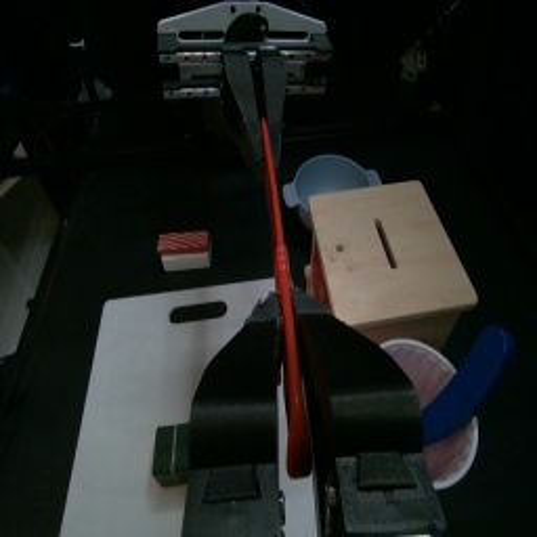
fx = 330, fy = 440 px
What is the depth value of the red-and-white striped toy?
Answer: 49.3 centimetres
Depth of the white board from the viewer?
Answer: 41.4 centimetres
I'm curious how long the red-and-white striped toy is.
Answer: 7.5 centimetres
